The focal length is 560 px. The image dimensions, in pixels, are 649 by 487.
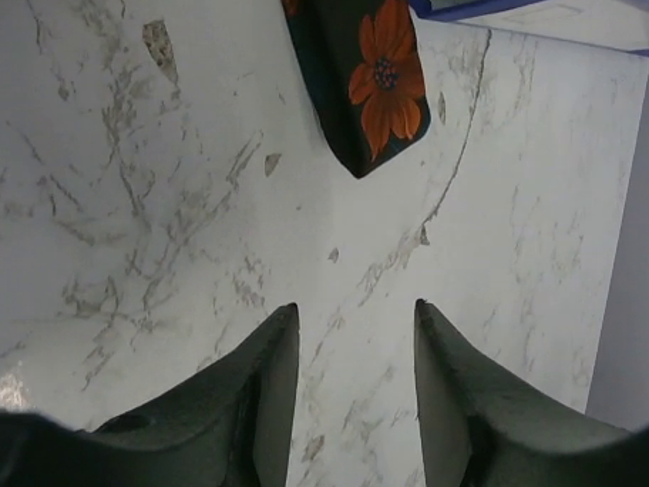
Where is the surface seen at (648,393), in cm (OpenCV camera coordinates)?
(31.9, 14.8, 52.5)

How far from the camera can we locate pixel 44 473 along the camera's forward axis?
0.117 ft

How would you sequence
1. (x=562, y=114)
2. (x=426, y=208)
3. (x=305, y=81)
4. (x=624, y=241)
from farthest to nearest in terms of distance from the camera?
(x=624, y=241), (x=562, y=114), (x=426, y=208), (x=305, y=81)

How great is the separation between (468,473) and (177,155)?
116 millimetres

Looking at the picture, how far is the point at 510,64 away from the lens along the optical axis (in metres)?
0.264

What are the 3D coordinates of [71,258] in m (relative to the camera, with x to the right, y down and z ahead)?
(-0.062, 0.004, 0.141)

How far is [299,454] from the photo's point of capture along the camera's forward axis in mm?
224

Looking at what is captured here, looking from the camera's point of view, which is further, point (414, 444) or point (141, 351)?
point (414, 444)

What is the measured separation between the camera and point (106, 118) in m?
0.138

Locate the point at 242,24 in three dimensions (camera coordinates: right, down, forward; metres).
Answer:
(-0.023, -0.061, 0.158)

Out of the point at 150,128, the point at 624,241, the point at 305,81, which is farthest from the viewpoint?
the point at 624,241

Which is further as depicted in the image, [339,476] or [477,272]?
[477,272]

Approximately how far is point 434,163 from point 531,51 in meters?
0.091

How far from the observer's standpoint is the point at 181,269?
0.164 m

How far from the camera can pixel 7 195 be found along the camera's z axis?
0.418 feet

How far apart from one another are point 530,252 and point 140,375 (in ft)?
0.822

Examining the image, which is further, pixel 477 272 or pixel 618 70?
pixel 618 70

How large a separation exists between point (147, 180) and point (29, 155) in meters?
0.029

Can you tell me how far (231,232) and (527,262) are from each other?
223mm

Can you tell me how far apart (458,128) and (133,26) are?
0.152 m

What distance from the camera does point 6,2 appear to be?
11.8 cm

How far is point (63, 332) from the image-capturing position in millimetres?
144

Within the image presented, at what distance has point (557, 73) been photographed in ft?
0.988
